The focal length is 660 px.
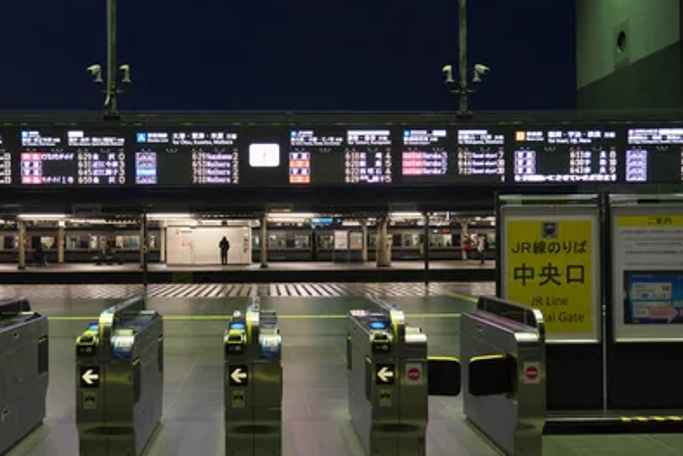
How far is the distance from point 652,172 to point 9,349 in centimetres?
697

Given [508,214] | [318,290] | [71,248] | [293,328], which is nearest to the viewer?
[508,214]

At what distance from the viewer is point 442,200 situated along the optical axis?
81.4 ft

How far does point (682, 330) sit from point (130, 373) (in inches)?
216

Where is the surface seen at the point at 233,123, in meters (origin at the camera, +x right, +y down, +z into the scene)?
(-1.24, -1.18, 7.47)

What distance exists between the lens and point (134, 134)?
7.38 m

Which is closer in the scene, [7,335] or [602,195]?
[7,335]

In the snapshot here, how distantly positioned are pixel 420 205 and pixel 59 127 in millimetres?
18903

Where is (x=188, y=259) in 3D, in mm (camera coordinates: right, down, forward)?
(-6632, 1351, 28224)

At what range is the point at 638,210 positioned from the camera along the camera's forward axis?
23.4ft

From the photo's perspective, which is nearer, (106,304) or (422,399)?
(422,399)

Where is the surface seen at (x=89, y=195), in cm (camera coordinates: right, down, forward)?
(-862, -112, 2202)

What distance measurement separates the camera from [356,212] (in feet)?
90.7

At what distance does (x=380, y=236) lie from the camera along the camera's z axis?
29.2 metres

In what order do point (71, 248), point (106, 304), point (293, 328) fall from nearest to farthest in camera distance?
point (293, 328), point (106, 304), point (71, 248)

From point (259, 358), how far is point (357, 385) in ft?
4.22

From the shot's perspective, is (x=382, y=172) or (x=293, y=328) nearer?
(x=382, y=172)

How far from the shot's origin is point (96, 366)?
5288mm

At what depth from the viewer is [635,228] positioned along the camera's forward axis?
23.4ft

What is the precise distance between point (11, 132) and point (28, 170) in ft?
1.55

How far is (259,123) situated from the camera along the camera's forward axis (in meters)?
7.48

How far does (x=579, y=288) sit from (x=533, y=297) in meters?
0.48

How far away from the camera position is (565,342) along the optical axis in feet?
23.1
